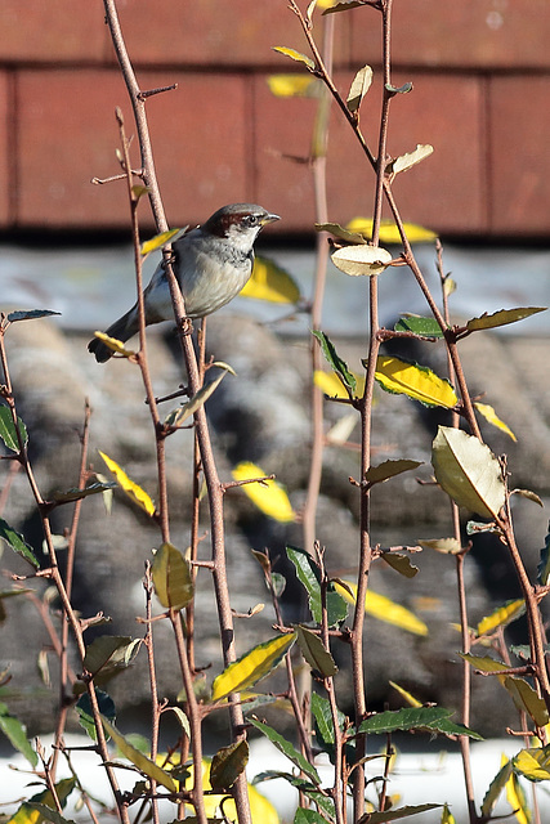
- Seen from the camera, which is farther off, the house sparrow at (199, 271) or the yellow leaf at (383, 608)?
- The house sparrow is the farther one.
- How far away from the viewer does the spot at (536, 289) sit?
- The spot at (536, 289) sits about 1.65 meters away.
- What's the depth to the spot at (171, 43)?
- 1.61 meters, roughly.
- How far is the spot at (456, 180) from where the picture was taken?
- The camera is 1.66 meters from the spot at (456, 180).
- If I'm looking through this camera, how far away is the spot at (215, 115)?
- The depth is 1.63 meters.
